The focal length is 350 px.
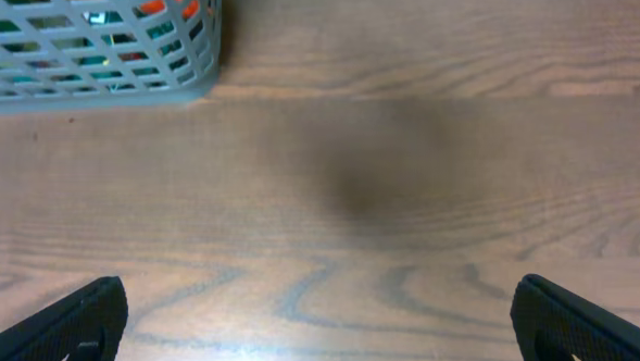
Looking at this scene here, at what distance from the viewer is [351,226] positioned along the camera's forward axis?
1.111 ft

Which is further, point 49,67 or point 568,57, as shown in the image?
point 568,57

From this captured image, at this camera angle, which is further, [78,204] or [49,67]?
[78,204]

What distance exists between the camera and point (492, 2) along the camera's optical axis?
17.14 inches

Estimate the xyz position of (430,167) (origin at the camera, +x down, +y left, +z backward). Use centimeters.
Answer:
(-1.3, -11.3, -35.9)

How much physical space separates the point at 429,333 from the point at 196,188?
0.840 feet

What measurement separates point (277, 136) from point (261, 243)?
11.2 cm

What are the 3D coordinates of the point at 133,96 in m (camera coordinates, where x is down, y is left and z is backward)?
(-0.086, 0.191, -0.360)

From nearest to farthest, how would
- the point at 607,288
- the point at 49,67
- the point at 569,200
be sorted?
the point at 49,67
the point at 607,288
the point at 569,200

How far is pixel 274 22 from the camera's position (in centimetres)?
42.4

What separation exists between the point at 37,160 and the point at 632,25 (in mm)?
697

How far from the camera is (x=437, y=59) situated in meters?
0.406

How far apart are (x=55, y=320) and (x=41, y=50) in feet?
0.946

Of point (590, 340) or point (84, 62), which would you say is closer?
point (590, 340)

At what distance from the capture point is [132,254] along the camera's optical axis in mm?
329

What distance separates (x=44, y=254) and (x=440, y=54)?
1.510 ft

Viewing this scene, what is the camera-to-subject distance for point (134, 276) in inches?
12.70

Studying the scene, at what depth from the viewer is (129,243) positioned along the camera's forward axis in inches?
13.11

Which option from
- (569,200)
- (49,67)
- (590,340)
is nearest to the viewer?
(590,340)

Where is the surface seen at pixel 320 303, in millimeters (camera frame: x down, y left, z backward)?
(110, 0, -315)

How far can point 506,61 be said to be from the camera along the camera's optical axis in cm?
40.5

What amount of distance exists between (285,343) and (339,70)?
0.287m

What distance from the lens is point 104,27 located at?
25.1cm
